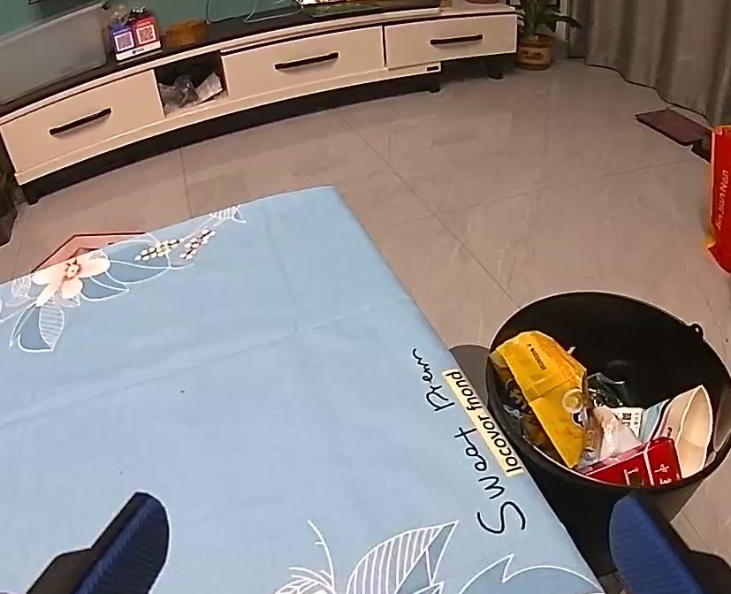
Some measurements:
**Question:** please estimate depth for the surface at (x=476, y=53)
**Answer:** Approximately 2.066 metres.

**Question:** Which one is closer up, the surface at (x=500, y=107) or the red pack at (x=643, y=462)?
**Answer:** The red pack at (x=643, y=462) is nearer.

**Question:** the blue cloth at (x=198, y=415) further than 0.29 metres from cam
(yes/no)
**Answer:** yes

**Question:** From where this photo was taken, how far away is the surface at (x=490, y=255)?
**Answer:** 1.264 metres from the camera.

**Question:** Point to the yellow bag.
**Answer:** (x=543, y=386)

